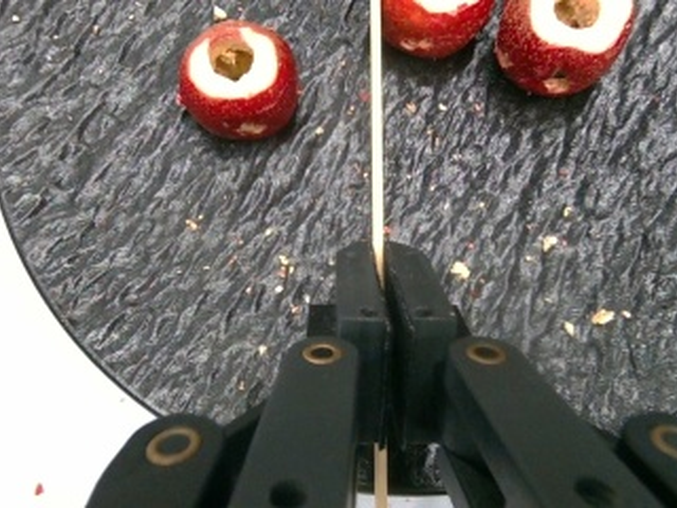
* **measured depth of the plate @ (144, 244):** 11 centimetres
* **measured depth of the spot at pixel (654, 303):** 11 centimetres
* **measured depth of the thin wooden skewer @ (375, 159):** 12 centimetres
